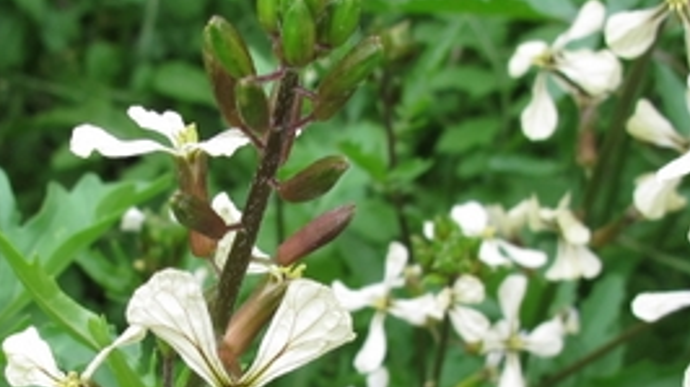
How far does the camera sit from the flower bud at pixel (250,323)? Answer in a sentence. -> In camera coordinates, the flower bud at pixel (250,323) has a depth of 10.0 inches.
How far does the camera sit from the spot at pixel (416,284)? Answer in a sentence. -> In camera coordinates, the spot at pixel (416,284) has a depth of 14.0 inches.
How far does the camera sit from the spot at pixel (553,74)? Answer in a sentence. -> In camera coordinates, the spot at pixel (553,74) has a depth of 14.9 inches.
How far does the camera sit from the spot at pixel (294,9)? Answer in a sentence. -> In camera coordinates, the spot at pixel (294,9) has a depth of 9.7 inches.
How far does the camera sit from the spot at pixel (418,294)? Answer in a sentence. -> In camera coordinates, the spot at pixel (418,294) has a depth of 14.4 inches.
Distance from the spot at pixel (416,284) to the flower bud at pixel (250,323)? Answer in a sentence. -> The distance from the flower bud at pixel (250,323) to the spot at pixel (416,284) is 4.2 inches.
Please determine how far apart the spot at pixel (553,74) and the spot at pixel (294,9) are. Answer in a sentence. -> The spot at pixel (294,9) lies at a distance from the spot at pixel (553,74) of about 5.7 inches.
